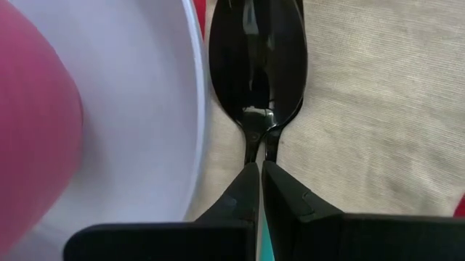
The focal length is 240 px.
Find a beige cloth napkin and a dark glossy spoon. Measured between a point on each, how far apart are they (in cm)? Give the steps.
Beige cloth napkin: at (372, 148), depth ~ 10.1 cm
Dark glossy spoon: at (257, 32), depth ~ 10.2 cm
Difference across the image ~ 7.1 cm
Depth difference = 10.2 - 10.1 = 0.1 cm
Total distance = sqrt(difference across the image**2 + depth difference**2) = sqrt(7.1**2 + 0.1**2) = 7.1 cm
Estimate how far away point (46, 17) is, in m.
0.14
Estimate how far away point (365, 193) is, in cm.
10.3
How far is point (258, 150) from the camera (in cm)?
11.3
